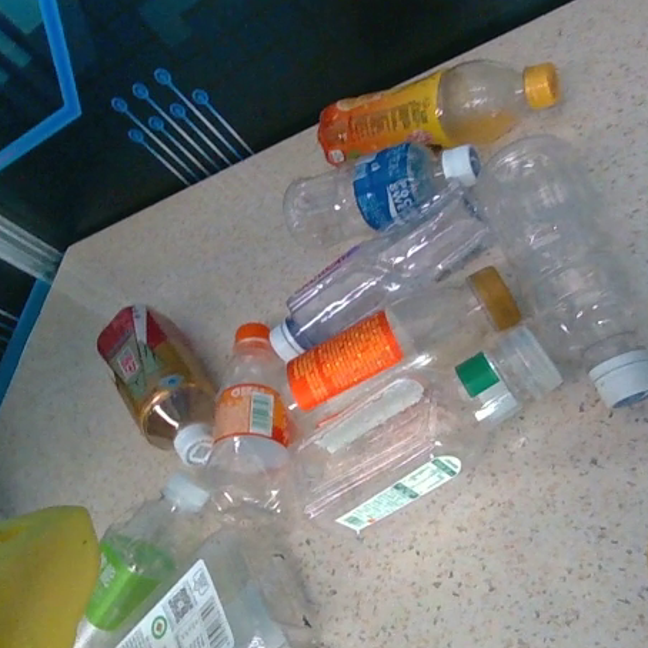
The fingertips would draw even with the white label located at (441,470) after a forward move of 7.0 inches.
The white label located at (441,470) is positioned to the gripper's right.
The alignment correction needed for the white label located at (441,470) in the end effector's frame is 1.6 inches to the right and 5.4 inches down.
